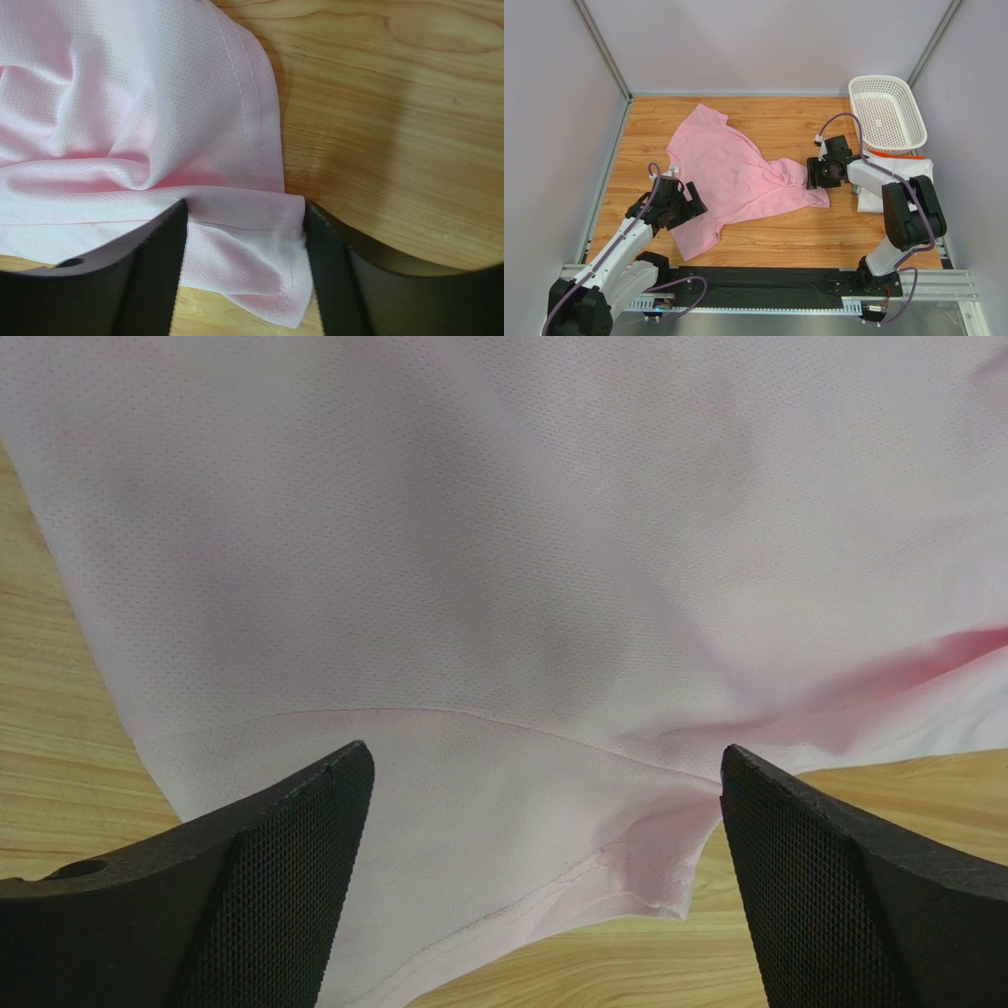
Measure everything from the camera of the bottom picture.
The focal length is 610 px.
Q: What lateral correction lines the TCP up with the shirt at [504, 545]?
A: 0.5 in left
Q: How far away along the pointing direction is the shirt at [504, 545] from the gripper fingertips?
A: approx. 2.1 in
